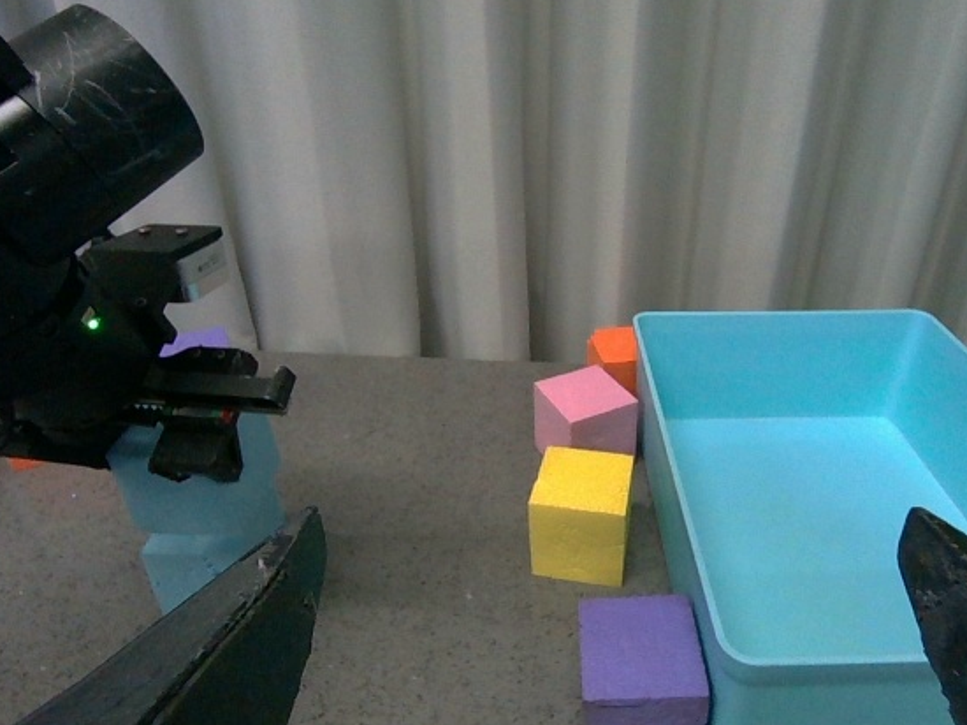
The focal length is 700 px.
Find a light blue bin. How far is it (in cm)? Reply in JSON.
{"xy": [799, 430], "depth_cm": 59.6}
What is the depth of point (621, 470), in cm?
45.2
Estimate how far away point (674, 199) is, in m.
0.676
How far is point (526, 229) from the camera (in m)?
0.670
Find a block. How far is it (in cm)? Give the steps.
Location: (639, 643)
Endpoints: (583, 687), (706, 680)
Span in the image = sqrt((706 - 583)**2 + (687 - 680)**2) = 123 px
True span ~ 5.8 cm
Distance from the camera = focal length * true span / span in the image = 700 * 5.8 / 123 = 33.0 cm
